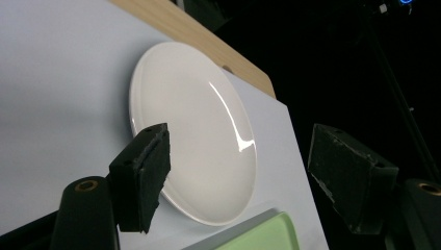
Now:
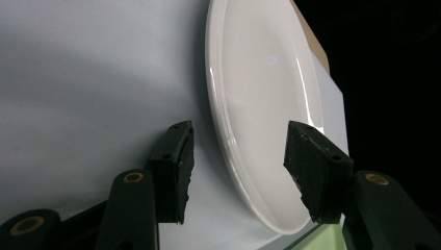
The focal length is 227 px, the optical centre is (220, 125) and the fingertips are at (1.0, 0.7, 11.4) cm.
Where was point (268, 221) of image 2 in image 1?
[200, 217]
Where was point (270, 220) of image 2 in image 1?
[200, 217]
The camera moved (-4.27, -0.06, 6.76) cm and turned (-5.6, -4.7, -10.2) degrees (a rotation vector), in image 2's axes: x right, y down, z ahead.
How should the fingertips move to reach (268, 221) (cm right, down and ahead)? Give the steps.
Match in image 1: (200, 217)
Lens distortion: small
Corrected for the turn = (200, 217) rotated by (5.6, 4.7, 10.2) degrees = (206, 189)
Parallax in x = 206 - 268 = -62 px
Pixels from centre = 206 - 220 = -14 px
Depth = (focal length * move right - pixels from centre * move ahead) / parallax = (227 * (-4.27) - (-14) * 6.76) / (-62) = (-969.29 - (-94.64)) / (-62) = -874.65 / (-62) = 14.1 cm
Right of the camera = (x - centre x) * depth / focal length = (268 - 220) * 14.1 / 227 = 3.0 cm
Down from the camera = (y - centre y) * depth / focal length = (221 - 125) * 14.1 / 227 = 6.0 cm
From the fingertips = (right, down, depth) - fingertips = (3.0, 6.0, 14.1) - (1.0, 0.7, 11.4) = (2.0, 5.3, 2.7) cm
If I closed now, would that point be between the fingertips? no
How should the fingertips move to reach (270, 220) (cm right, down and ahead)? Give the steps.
Match in image 1: (200, 217)
Lens distortion: small
Corrected for the turn = (200, 217) rotated by (5.6, 4.7, 10.2) degrees = (206, 189)
Parallax in x = 206 - 270 = -64 px
Pixels from centre = 206 - 220 = -14 px
Depth = (focal length * move right - pixels from centre * move ahead) / parallax = (227 * (-4.27) - (-14) * 6.76) / (-64) = (-969.29 - (-94.64)) / (-64) = -874.65 / (-64) = 13.7 cm
Right of the camera = (x - centre x) * depth / focal length = (270 - 220) * 13.7 / 227 = 3.0 cm
Down from the camera = (y - centre y) * depth / focal length = (220 - 125) * 13.7 / 227 = 5.7 cm
From the fingertips = (right, down, depth) - fingertips = (3.0, 5.7, 13.7) - (1.0, 0.7, 11.4) = (2.0, 5.0, 2.3) cm
If I closed now, would that point be between the fingertips? no
